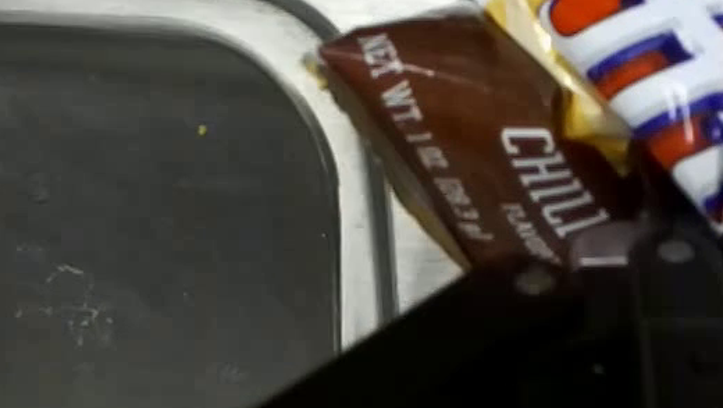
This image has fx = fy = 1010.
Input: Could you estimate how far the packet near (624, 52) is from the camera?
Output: It's about 13.8 cm away.
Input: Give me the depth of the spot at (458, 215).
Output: I'd say 16.0 cm.
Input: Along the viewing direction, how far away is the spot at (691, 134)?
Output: Its depth is about 13.3 cm.
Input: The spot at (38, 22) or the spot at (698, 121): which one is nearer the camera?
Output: The spot at (698, 121).
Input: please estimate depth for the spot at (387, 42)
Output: The spot at (387, 42) sits about 16.2 cm away.
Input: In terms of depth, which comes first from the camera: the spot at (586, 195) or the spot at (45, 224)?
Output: I'd say the spot at (586, 195).
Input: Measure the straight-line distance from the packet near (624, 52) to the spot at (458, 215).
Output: About 3.9 cm, straight-line.
